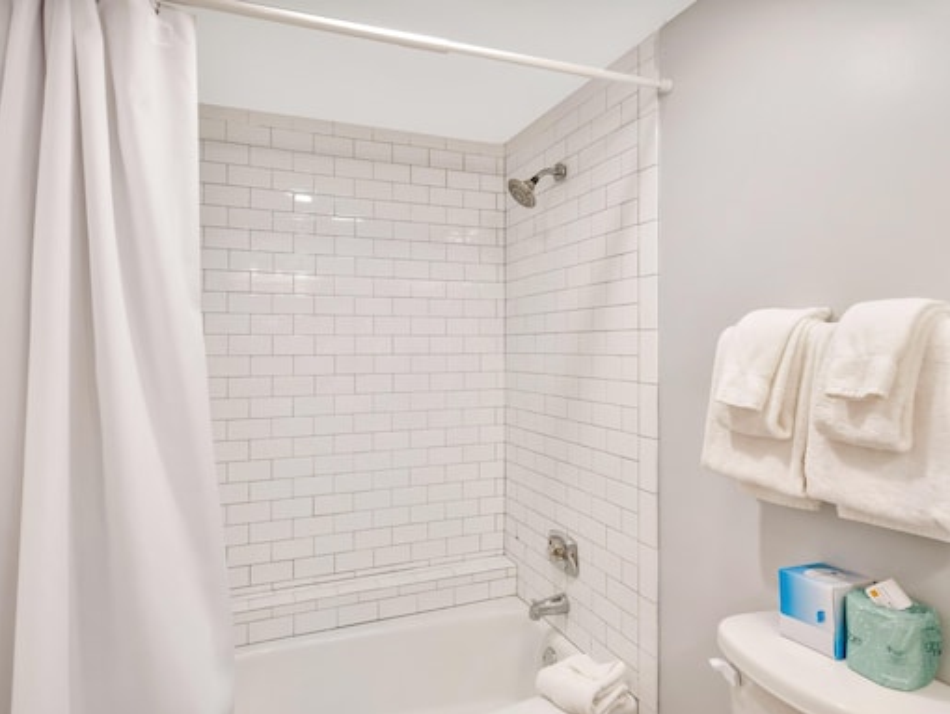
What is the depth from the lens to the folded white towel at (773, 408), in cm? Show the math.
Opposite edges: (773, 309), (760, 500)
Physical size across the view ≈ 39.2 cm
Apparent size = sqrt((773 - 760)^2 + (500 - 309)^2) = 191 px
Focal length ≈ 580 px
Depth = focal length * physical size / apparent size = 580 * 39.2 / 191 = 119.0 cm
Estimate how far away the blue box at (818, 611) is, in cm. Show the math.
Opposite edges: (779, 568), (842, 659)
Physical size across the view ≈ 21.1 cm
Apparent size = sqrt((842 - 779)^2 + (659 - 568)^2) = 111 px
Depth = focal length * physical size / apparent size = 580 * 21.1 / 111 = 110.3 cm
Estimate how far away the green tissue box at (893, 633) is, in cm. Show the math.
Opposite edges: (913, 601), (913, 691)
Physical size across the view ≈ 15.4 cm
Apparent size = 691 - 601 = 90 px
Depth = focal length * physical size / apparent size = 580 * 15.4 / 90 = 99.2 cm
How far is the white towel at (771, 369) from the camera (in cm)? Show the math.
Opposite edges: (770, 308), (770, 438)
Physical size across the view ≈ 26.0 cm
Apparent size = 438 - 308 = 130 px
Depth = focal length * physical size / apparent size = 580 * 26.0 / 130 = 116.0 cm
